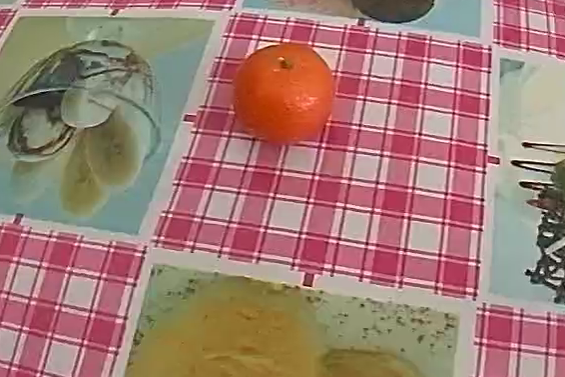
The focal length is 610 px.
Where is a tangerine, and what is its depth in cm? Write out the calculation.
Pixel: (283, 89)
Edges: (233, 92), (333, 92)
Apparent size = 333 - 233 = 100 px
Real size ~ 3.8 cm
Depth = focal length * real size / apparent size = 610 * 3.8 / 100 = 23.2 cm
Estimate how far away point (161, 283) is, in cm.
22.0
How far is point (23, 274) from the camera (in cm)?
22.2
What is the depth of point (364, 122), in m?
0.248
